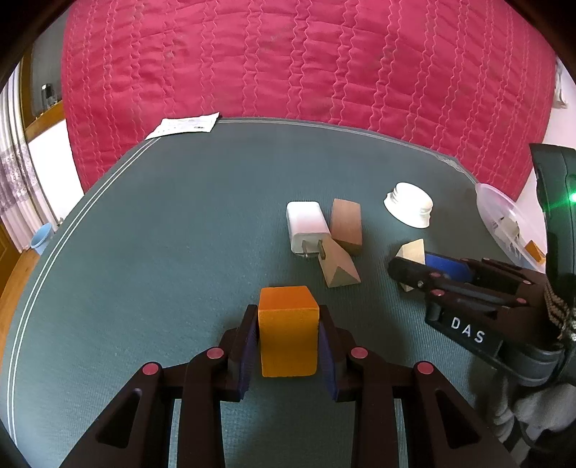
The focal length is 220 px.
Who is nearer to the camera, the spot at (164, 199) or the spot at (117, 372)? spot at (117, 372)
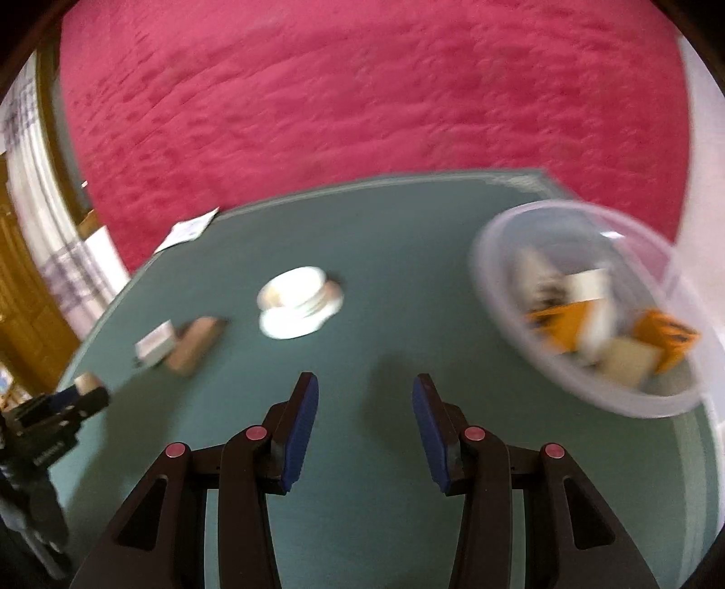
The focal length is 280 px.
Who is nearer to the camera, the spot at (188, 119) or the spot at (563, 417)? spot at (563, 417)
